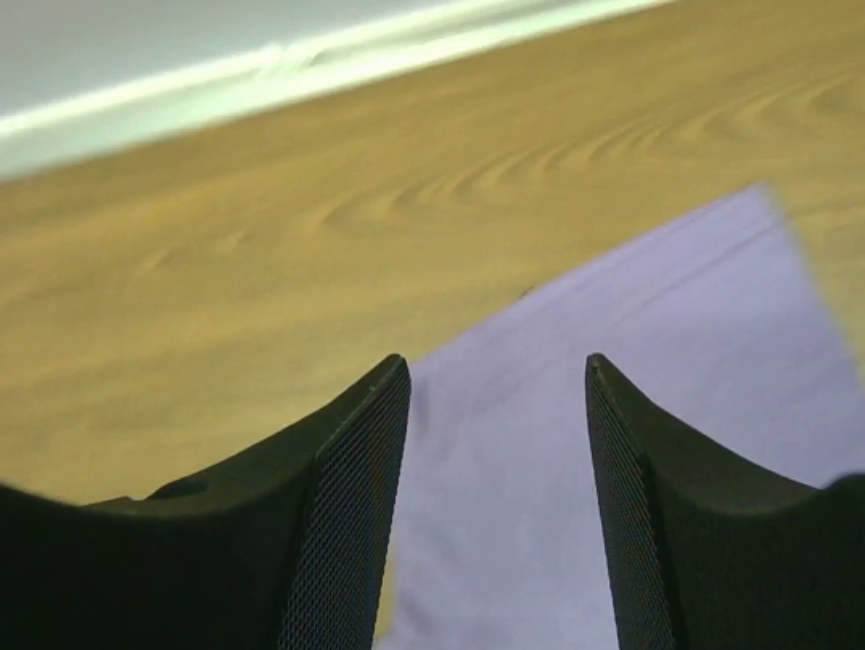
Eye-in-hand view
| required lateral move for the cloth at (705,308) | right |
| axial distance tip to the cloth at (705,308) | 7.3 centimetres |
